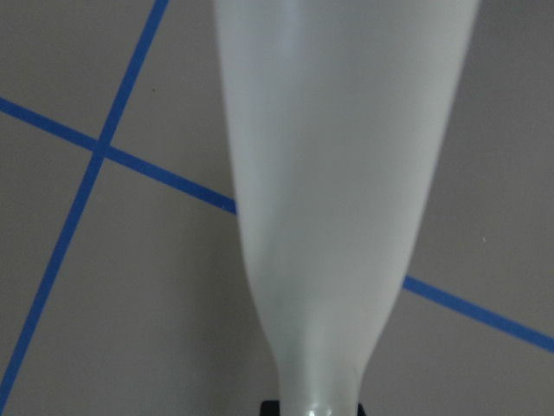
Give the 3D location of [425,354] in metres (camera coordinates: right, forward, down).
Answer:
(0.107, 0.292, 0.107)

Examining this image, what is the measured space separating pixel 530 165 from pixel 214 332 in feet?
0.84

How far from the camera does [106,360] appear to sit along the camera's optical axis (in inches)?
12.50

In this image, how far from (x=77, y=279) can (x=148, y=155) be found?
0.373 feet

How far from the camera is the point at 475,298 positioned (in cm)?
28.5

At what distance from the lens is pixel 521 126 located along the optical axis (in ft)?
0.90

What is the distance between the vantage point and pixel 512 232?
0.917 ft

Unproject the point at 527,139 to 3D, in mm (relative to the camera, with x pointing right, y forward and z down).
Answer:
(171, 274, -46)

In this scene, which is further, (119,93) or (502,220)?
(119,93)

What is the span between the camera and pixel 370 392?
0.976 ft

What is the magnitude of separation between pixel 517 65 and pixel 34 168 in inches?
14.24

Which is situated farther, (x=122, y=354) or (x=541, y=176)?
(x=122, y=354)

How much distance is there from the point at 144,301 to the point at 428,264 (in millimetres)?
215

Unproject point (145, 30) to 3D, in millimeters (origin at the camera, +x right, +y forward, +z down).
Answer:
(-99, 298, -131)

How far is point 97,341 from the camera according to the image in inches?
12.48

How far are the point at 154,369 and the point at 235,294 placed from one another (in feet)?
0.29

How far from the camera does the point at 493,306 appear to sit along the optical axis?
0.28 metres

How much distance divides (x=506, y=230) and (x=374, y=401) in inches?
6.19

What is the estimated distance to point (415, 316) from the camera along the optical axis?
29.0 centimetres

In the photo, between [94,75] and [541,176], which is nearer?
[541,176]

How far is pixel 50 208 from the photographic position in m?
0.31
